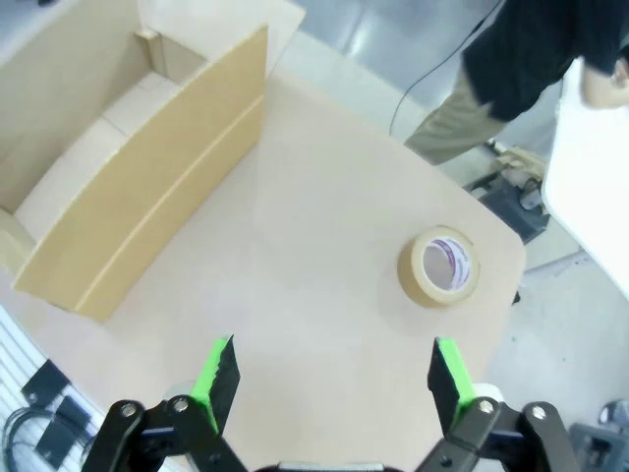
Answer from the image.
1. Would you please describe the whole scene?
An open gripper with bright green on its inner fingertips is above a light tan tabletop. A roll of tape lies near the right edge of the table, and an open cardboard box sits at the upper left. In the background, part of a person in a dark top and khaki trousers can be seen near a white surface.
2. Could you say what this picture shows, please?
It shows a view from above of a tan table with an open cardboard box and a roll of tape on it, with an open gripper at the bottom and part of a person in the background.
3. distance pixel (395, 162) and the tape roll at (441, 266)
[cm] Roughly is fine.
18 centimeters
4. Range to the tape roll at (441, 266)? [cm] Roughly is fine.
53 centimeters
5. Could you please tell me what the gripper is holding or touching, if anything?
Nothing; it's open and empty.
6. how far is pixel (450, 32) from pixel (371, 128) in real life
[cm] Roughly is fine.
170 centimeters
